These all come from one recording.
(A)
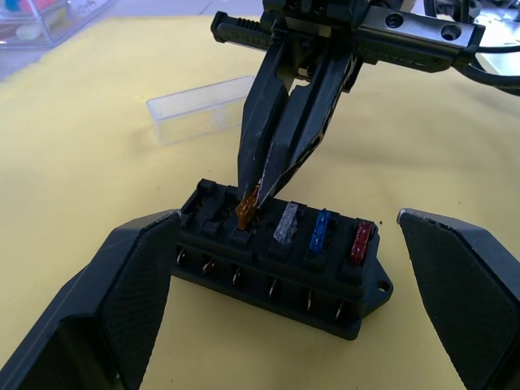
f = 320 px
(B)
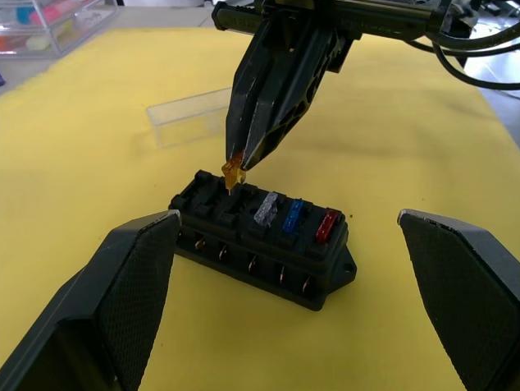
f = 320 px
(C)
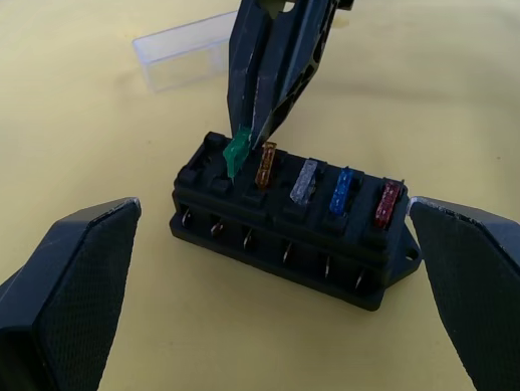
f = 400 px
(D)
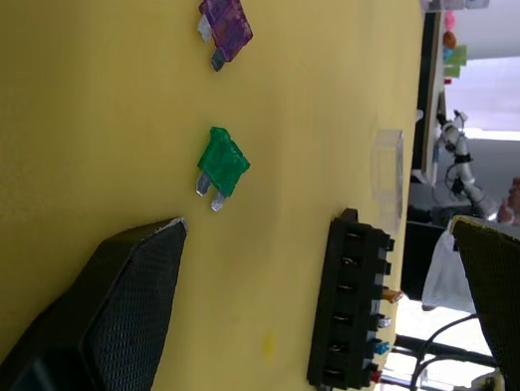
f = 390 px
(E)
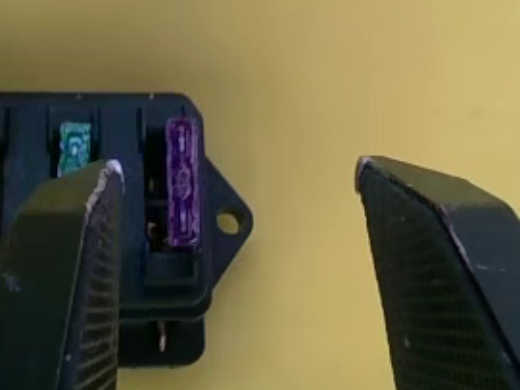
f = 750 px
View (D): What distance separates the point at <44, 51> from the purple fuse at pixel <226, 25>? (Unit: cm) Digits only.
5.3
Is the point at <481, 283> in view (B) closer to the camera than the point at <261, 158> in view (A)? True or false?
true
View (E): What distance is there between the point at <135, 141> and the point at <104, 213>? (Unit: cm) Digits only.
4.5
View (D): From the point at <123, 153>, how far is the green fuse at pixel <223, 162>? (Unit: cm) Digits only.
3.5
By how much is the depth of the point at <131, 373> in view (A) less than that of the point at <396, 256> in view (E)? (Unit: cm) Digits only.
2.5
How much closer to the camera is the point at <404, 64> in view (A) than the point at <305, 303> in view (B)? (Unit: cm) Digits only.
2.6
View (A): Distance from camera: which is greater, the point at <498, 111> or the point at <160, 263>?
point at <498, 111>
